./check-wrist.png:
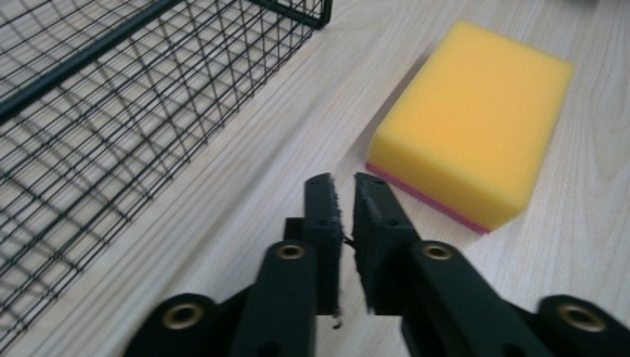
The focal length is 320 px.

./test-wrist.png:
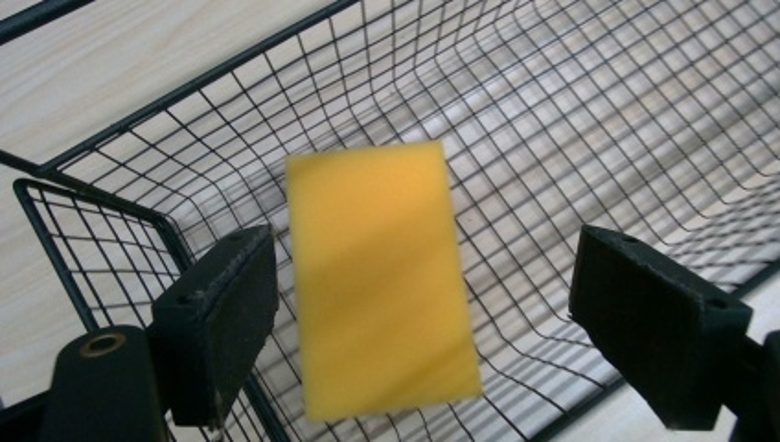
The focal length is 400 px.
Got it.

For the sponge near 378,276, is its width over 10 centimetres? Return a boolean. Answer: False
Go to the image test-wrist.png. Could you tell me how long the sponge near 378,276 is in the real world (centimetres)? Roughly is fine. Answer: Approximately 11 centimetres
